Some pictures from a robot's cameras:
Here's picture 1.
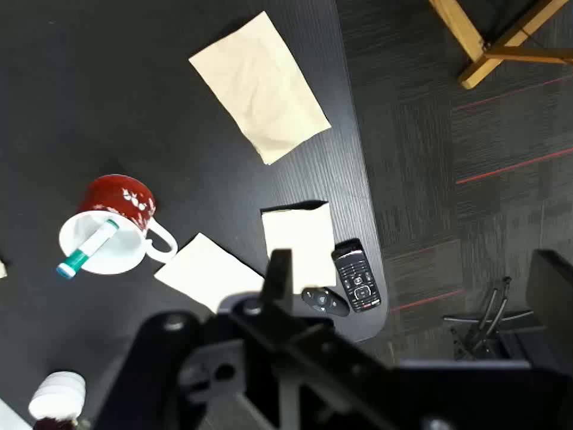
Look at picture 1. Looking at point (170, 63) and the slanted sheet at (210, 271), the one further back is the slanted sheet at (210, 271).
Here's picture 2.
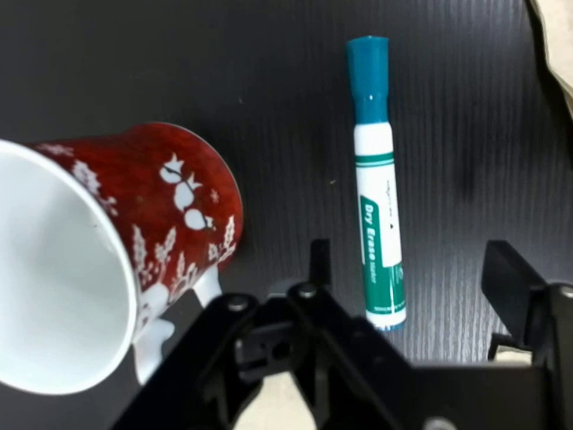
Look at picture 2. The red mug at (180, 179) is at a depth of 19.7 cm.
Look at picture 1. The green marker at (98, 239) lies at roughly 56.6 cm from the camera.
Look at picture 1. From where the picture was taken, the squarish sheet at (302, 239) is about 69.8 cm away.
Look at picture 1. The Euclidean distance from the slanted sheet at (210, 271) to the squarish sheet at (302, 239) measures 15.6 cm.
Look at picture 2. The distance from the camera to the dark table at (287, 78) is 21.0 cm.
